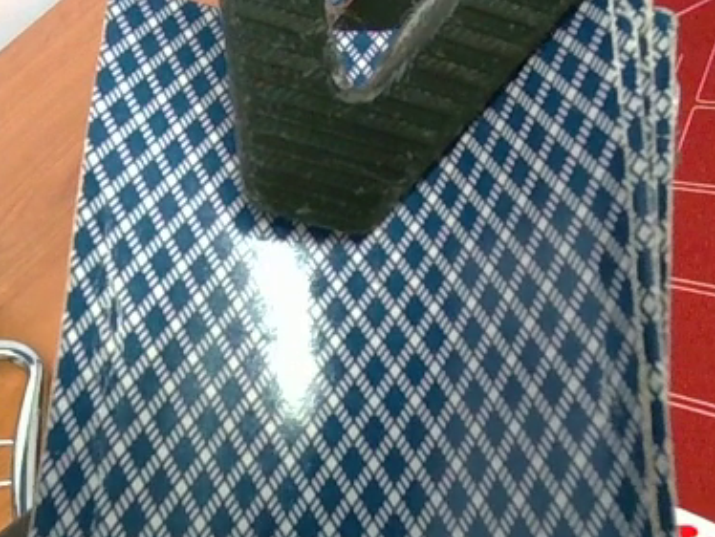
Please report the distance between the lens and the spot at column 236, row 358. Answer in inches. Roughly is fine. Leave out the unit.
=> 3
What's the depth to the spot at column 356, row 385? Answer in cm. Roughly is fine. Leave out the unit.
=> 7
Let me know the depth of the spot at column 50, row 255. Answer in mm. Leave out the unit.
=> 362
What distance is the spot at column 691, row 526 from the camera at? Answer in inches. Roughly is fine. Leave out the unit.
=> 8
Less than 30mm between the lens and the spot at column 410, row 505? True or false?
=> False.
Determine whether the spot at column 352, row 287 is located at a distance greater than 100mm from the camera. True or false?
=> False.
